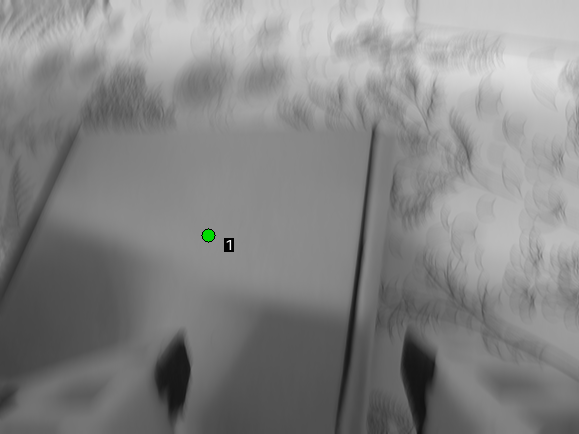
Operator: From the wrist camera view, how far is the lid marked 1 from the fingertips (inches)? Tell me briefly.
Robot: Estimated at 1.9 inches.
